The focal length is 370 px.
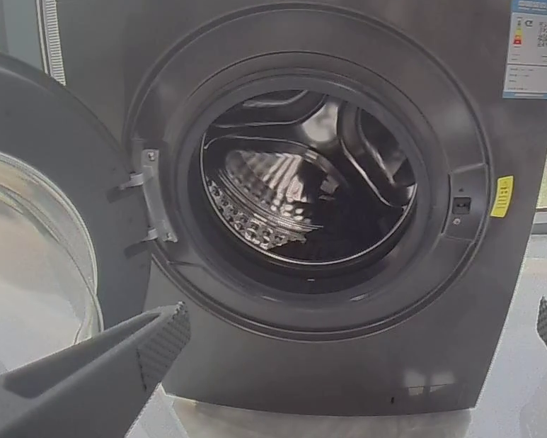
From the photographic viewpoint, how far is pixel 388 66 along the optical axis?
0.337 m

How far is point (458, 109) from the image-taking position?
0.343m

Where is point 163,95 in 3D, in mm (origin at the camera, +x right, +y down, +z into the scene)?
(-131, -136, 407)

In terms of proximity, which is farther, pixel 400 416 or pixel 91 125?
pixel 400 416

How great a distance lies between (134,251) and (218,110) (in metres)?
0.205

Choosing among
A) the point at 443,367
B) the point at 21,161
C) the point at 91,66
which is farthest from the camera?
the point at 443,367

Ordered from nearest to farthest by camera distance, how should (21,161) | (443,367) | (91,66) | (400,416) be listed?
(21,161), (91,66), (443,367), (400,416)

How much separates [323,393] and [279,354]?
0.408ft

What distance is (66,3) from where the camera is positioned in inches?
14.47

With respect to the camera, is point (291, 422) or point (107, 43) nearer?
point (107, 43)

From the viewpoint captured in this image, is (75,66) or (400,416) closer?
(75,66)

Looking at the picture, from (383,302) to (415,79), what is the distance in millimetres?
310

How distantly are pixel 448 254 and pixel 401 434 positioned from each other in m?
0.402

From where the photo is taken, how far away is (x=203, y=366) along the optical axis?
0.652 m

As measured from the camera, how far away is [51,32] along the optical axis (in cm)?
113.0

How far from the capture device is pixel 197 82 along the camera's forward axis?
1.285ft

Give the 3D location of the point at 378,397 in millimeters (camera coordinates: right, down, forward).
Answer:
(168, 318, 618)

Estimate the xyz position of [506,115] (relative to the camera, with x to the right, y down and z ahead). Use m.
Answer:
(0.247, -0.102, 0.329)

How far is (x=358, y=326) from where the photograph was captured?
537 mm

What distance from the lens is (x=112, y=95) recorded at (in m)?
0.417

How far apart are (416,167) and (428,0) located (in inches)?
7.22

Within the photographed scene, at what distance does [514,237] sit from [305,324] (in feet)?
1.042

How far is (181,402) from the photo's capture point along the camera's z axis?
2.444 ft
